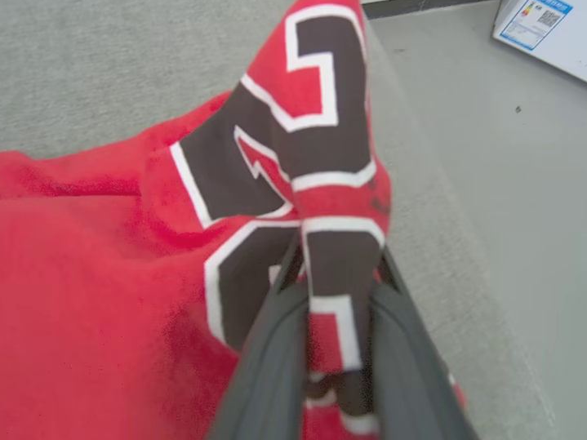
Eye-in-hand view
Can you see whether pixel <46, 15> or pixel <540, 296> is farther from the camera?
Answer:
pixel <540, 296>
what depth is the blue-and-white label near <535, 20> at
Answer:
25.0 inches
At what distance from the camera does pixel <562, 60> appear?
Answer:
26.8 inches
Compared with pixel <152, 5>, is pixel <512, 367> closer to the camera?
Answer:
yep
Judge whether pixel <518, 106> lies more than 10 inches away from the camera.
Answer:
yep
